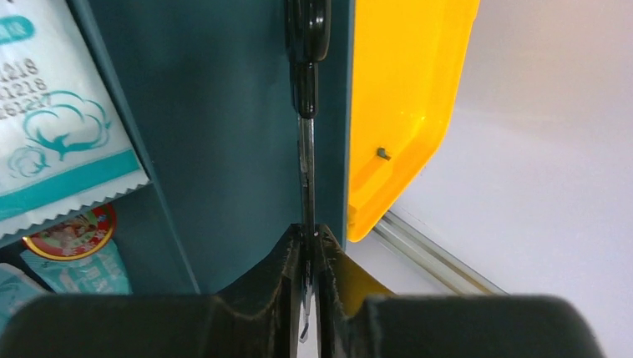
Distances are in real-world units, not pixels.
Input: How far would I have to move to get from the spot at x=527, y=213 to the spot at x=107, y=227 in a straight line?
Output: approximately 13.5 inches
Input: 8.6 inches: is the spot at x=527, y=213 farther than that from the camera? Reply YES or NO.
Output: YES
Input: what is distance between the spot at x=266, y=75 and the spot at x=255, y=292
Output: approximately 3.4 inches
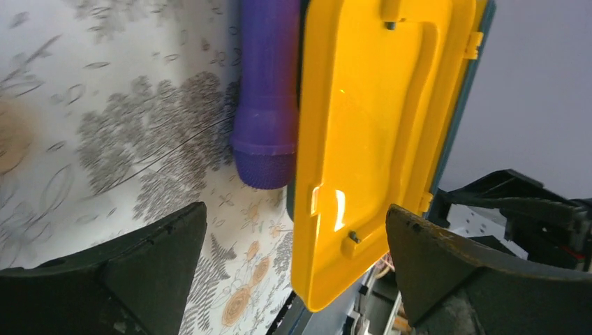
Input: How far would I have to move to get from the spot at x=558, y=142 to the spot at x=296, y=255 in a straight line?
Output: approximately 30.3 inches
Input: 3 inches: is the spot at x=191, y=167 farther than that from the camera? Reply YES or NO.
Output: YES
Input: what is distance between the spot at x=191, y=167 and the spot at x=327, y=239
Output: approximately 4.4 inches
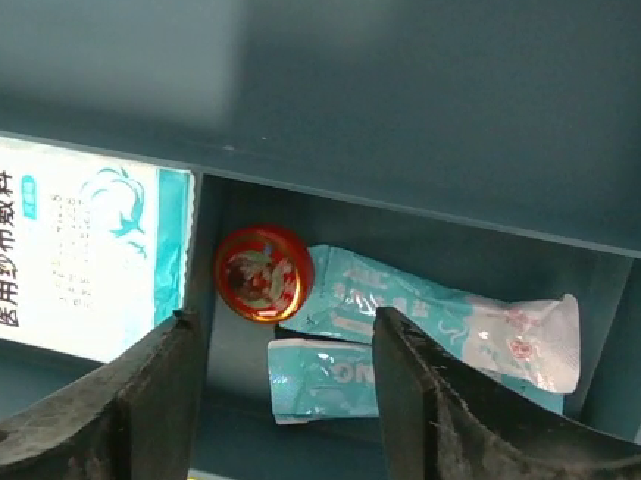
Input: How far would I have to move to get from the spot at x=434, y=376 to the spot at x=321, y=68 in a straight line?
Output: approximately 3.1 inches
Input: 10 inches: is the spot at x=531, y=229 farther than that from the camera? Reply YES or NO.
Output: NO
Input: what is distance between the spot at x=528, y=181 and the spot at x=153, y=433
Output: approximately 4.0 inches
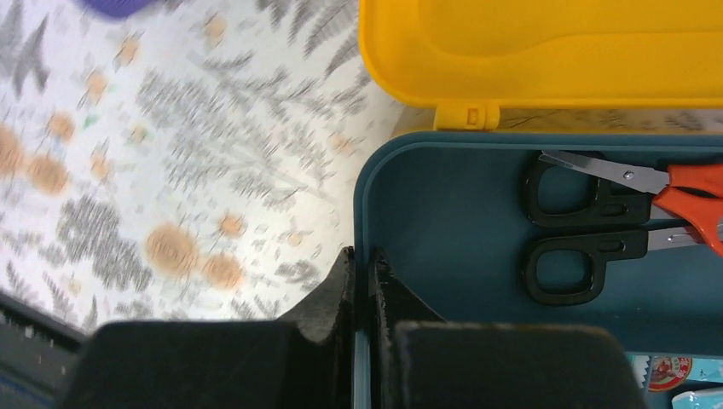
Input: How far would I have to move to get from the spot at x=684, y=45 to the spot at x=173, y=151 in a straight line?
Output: approximately 11.0 inches
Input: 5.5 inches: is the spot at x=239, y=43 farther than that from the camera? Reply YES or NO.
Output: YES
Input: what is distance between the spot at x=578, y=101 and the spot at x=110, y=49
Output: approximately 11.0 inches
